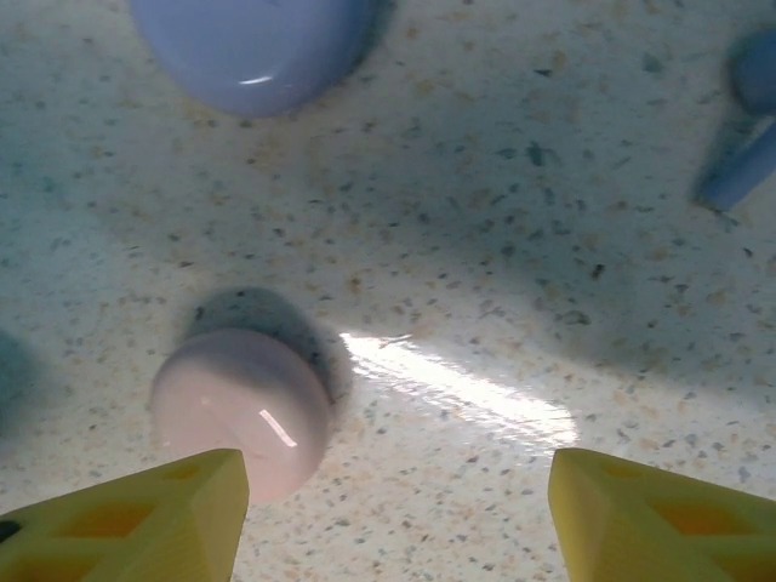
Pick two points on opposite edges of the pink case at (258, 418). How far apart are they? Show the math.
True size: about 4.8 cm
Endpoints: (161, 365), (324, 455)
Apparent size = sqrt((324 - 161)^2 + (455 - 365)^2) = 186 px
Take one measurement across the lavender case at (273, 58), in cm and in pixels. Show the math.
True size: about 3.9 cm
Endpoints: (158, 58), (359, 58)
Apparent size = 359 - 158 = 201 px
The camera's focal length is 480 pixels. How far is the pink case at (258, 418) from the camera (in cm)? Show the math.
Depth = focal length * true size / apparent size = 480 * 4.8 / 186 = 12.4 cm
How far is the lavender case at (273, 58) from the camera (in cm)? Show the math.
Depth = focal length * true size / apparent size = 480 * 3.9 / 201 = 9.3 cm
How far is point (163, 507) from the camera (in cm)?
6.7
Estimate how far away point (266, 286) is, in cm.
12.6
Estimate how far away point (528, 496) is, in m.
0.13
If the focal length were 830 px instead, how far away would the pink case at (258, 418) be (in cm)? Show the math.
Depth = focal length * true size / apparent size = 830 * 4.8 / 186 = 21.4 cm
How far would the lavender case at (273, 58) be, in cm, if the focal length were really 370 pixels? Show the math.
Depth = focal length * true size / apparent size = 370 * 3.9 / 201 = 7.2 cm
